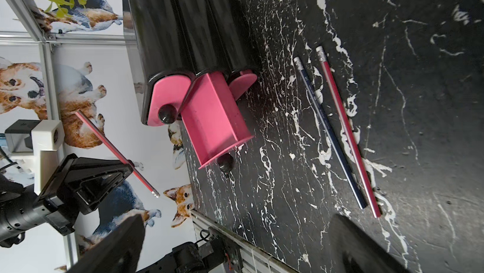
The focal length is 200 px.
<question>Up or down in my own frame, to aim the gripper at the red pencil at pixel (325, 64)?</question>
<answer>Up</answer>
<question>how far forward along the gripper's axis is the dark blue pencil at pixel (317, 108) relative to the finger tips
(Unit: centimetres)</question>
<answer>About 16.8 cm</answer>
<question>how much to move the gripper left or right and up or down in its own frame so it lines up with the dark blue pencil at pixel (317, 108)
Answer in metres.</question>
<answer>0.101 m right, 0.021 m down</answer>
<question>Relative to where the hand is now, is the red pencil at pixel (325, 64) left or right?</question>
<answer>Right</answer>
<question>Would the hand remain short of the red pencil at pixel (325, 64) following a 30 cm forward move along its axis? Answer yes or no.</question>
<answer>No</answer>
